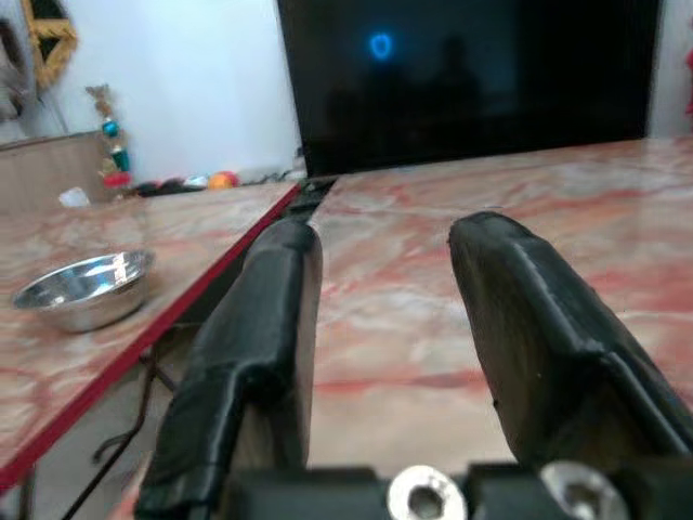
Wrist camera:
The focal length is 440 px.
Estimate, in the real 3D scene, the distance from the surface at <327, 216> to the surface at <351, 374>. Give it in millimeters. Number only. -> 426
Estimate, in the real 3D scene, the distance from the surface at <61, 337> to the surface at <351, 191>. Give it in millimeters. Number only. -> 539
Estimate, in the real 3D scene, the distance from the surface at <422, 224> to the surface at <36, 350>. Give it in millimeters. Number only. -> 473
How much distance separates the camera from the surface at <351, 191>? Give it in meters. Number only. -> 0.841
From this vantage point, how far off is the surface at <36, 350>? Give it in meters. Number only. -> 0.437
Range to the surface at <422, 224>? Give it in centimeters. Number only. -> 59.9
